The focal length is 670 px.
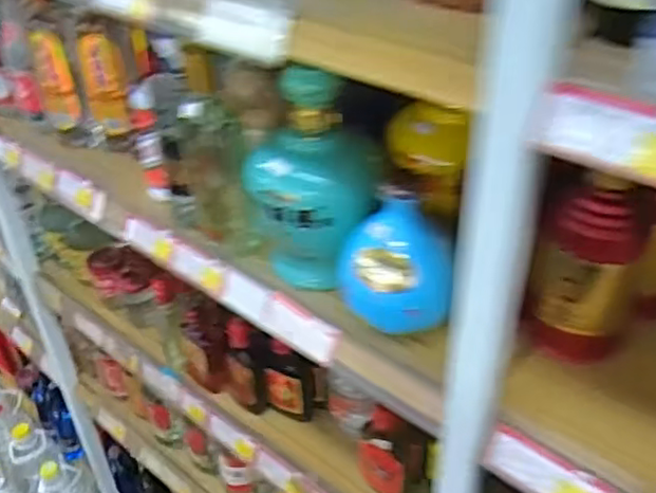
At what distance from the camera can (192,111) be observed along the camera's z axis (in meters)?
0.64

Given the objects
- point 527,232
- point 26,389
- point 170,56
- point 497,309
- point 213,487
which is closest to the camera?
point 527,232

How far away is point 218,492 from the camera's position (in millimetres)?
1183

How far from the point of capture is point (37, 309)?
49.75 inches

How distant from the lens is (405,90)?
0.44 metres

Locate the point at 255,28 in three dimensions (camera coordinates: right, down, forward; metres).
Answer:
(-0.055, -0.164, 0.504)

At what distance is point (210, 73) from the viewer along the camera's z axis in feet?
2.06

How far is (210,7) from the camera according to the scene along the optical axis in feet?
1.74

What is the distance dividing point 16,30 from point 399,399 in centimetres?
70.5

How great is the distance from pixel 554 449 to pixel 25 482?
5.081 ft

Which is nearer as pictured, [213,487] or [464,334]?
[464,334]

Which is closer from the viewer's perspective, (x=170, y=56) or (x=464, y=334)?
(x=464, y=334)

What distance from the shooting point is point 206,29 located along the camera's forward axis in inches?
21.04

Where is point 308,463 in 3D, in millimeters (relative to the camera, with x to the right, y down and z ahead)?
(-25, 284, 879)

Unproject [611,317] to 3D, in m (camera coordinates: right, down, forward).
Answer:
(0.251, 0.063, 0.601)

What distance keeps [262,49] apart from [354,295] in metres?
0.24

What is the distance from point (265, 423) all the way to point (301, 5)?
24.34 inches

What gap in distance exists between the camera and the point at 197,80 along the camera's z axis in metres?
0.64

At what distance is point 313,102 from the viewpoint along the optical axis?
0.61 meters

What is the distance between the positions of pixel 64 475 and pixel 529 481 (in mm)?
1391

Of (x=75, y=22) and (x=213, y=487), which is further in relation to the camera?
(x=213, y=487)

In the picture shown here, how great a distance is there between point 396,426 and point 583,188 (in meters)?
0.35

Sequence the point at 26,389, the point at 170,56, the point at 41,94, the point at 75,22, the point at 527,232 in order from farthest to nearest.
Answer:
the point at 26,389
the point at 41,94
the point at 75,22
the point at 170,56
the point at 527,232
